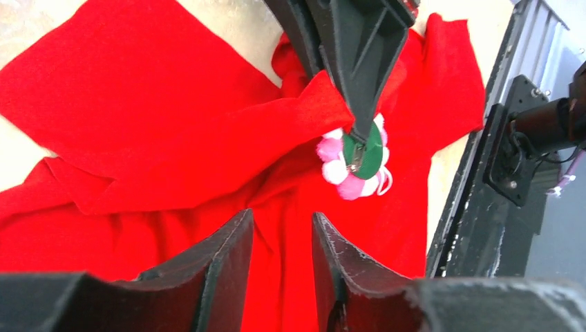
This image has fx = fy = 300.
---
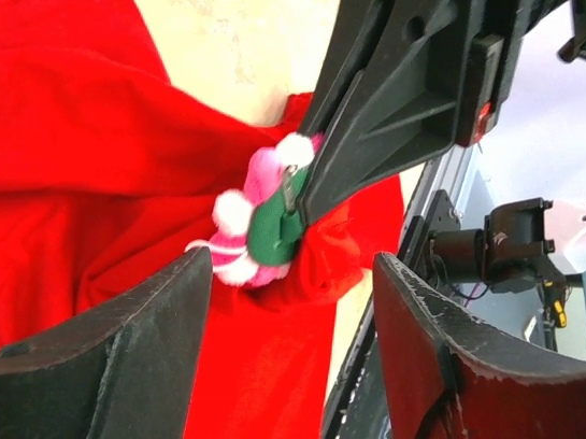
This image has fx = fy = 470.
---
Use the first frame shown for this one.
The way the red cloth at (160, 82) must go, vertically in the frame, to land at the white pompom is down.
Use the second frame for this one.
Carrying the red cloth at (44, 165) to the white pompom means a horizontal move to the right in the frame.
